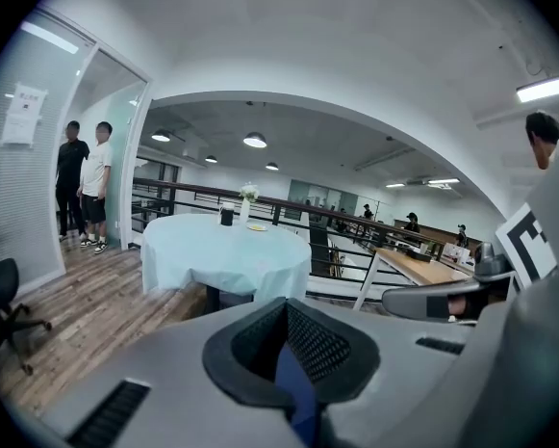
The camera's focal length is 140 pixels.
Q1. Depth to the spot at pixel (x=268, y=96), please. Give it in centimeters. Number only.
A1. 135.3

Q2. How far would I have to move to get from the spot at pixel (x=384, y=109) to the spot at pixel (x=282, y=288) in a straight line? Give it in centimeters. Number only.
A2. 214.8

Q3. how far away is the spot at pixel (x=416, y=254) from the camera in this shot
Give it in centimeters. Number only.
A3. 105.7

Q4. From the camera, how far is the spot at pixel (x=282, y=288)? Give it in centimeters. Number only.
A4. 55.6

